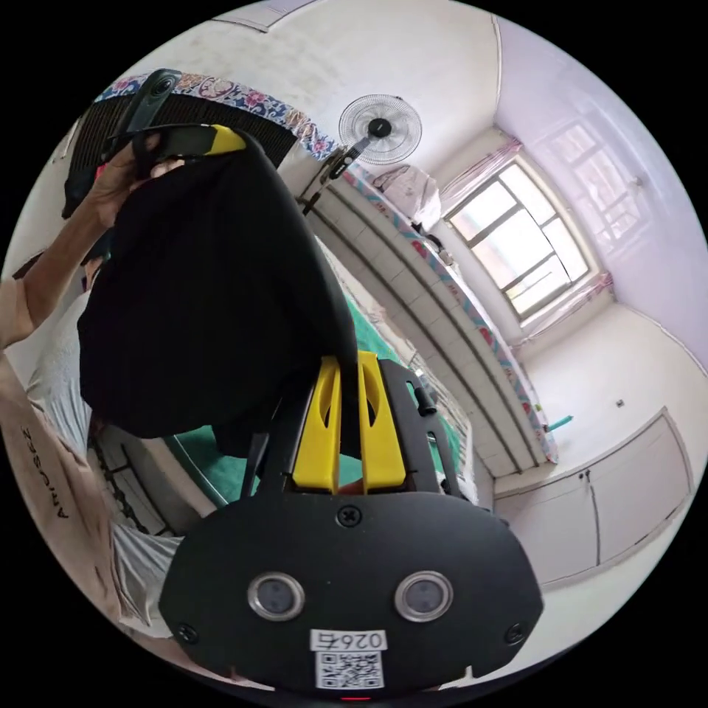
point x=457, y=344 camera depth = 1.6m.
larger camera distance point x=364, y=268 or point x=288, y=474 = Point x=364, y=268.
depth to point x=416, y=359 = 1.1m.
